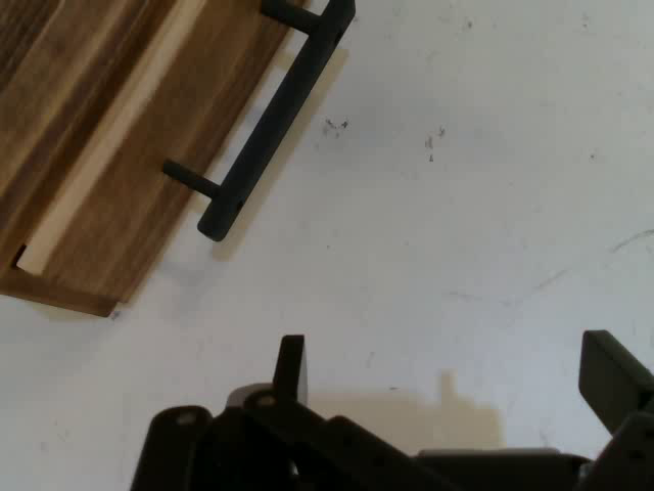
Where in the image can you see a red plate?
This photo doesn't show any red plate.

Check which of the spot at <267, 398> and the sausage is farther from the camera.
No sausage in view, so I can't say.

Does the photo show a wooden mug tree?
nope

